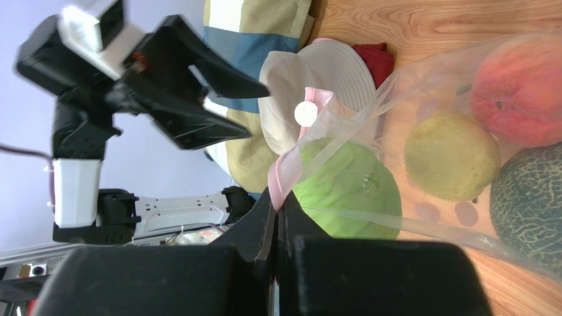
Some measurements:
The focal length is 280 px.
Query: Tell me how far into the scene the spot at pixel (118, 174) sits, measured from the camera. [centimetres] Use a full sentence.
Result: The depth of the spot at pixel (118, 174) is 86.8 cm.
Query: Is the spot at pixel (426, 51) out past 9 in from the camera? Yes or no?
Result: Yes
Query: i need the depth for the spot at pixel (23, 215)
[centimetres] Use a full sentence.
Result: From the lens, the spot at pixel (23, 215) is about 78.3 cm away.
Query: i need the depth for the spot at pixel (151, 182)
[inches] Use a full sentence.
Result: The spot at pixel (151, 182) sits 36.1 in from the camera.
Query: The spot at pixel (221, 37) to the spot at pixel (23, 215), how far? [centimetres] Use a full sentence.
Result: Taking depth into account, the spot at pixel (221, 37) and the spot at pixel (23, 215) are 74.0 cm apart.
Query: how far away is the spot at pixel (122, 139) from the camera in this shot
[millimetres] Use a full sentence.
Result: Measured from the camera, the spot at pixel (122, 139) is 836 mm away.
